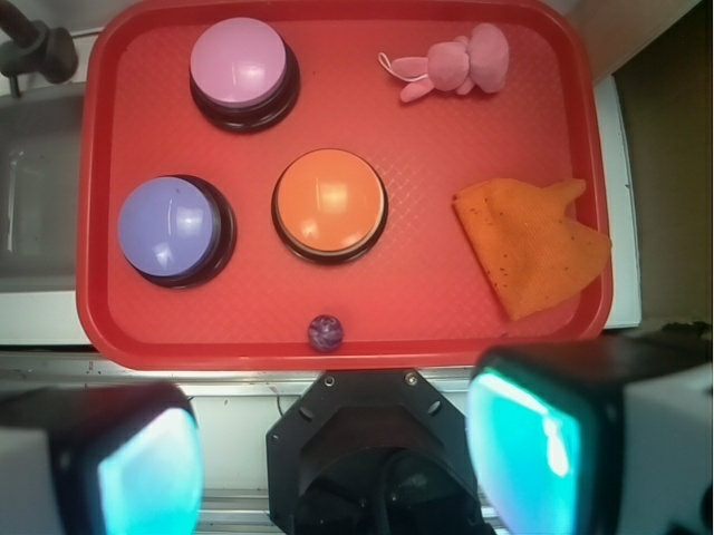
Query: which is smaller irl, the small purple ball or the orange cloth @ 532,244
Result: the small purple ball
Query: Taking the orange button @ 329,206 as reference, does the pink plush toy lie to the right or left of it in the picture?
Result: right
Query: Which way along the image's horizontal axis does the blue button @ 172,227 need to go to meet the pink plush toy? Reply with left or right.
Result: right
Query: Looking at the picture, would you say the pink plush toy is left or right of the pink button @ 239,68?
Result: right
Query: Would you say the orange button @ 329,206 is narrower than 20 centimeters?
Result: yes
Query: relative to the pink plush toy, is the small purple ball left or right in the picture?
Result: left
